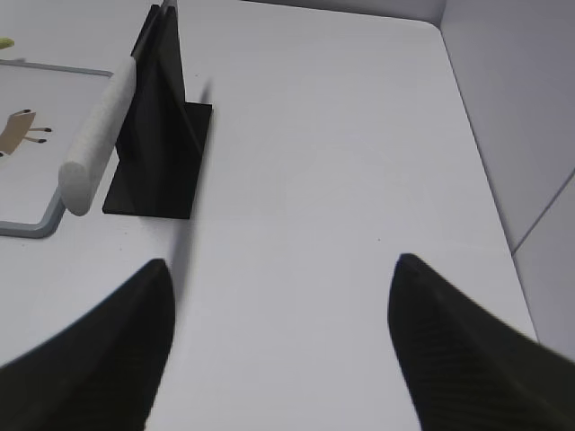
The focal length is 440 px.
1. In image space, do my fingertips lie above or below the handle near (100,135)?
below
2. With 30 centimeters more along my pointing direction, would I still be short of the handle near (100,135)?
no
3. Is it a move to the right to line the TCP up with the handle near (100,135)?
no
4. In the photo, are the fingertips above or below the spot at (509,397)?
above
